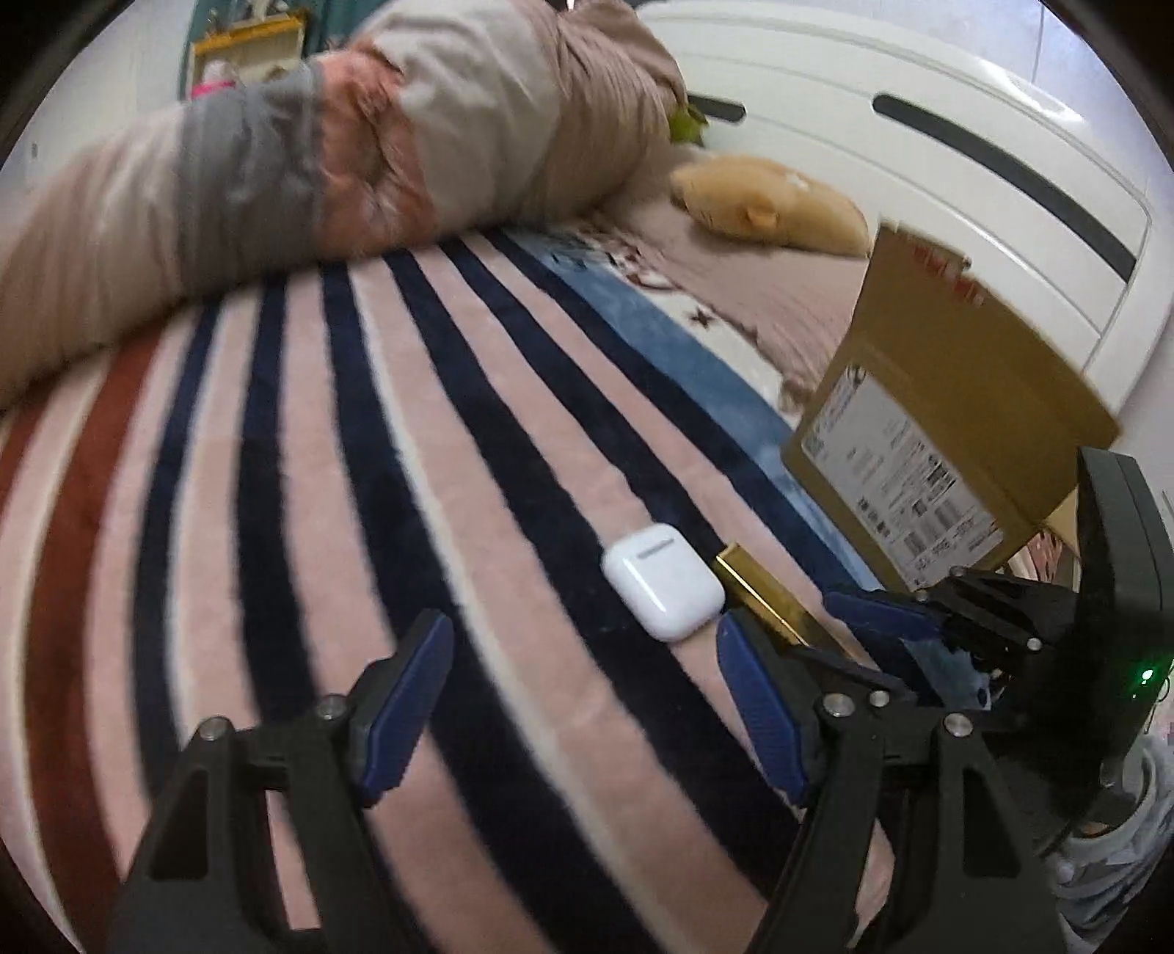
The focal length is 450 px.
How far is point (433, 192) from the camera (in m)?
0.366
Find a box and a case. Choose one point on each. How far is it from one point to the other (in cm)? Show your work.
Box: at (946, 412), depth ≈ 16.4 cm
Case: at (664, 580), depth ≈ 19.0 cm
Gap across the image ≈ 16.2 cm
Depth gap = 19.0 - 16.4 = 2.6 cm
Distance = √(gap across the image² + depth gap²) = √(16.2² + 2.6²) = 16.4 cm
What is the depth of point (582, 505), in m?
0.229
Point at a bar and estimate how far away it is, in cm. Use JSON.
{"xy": [763, 599], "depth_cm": 19.4}
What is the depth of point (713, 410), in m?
0.308
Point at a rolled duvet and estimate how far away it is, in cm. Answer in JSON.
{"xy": [293, 184], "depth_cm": 27.4}
